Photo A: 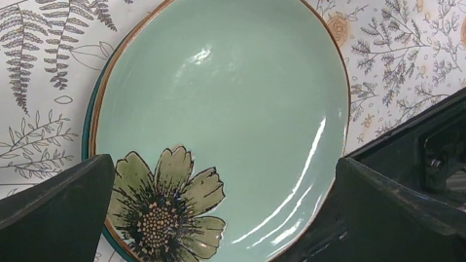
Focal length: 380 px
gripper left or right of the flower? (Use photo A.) right
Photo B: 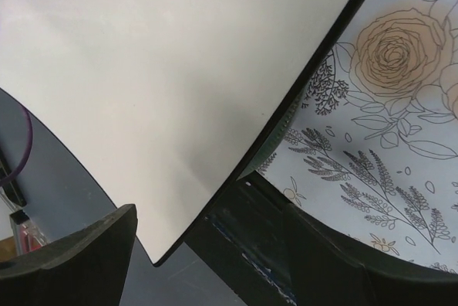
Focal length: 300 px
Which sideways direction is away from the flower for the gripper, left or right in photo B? left
